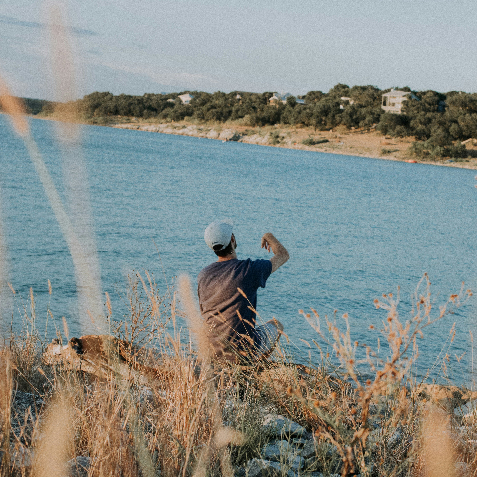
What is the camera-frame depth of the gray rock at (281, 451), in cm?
334.8
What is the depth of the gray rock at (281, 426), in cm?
369.7
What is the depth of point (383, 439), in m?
3.25
